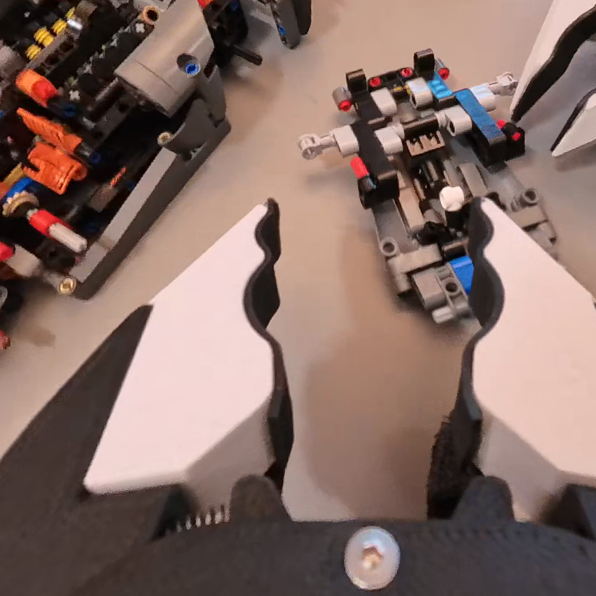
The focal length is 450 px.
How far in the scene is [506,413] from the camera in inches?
2.62

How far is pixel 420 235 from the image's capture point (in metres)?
0.176

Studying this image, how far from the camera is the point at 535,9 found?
0.672ft

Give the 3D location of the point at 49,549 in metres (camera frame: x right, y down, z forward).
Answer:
(-0.028, 0.029, 0.064)

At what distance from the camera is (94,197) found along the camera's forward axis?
0.684ft

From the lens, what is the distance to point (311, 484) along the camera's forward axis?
17.9 centimetres

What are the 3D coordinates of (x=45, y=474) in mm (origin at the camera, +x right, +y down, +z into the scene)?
(-33, 23, 71)

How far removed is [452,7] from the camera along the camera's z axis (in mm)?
213

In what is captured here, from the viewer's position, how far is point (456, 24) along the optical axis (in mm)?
211

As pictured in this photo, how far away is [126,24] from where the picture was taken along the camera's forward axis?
0.208 meters

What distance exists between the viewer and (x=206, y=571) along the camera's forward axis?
5.4 centimetres

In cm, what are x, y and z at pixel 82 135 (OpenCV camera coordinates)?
(-8.9, -7.2, 20.5)
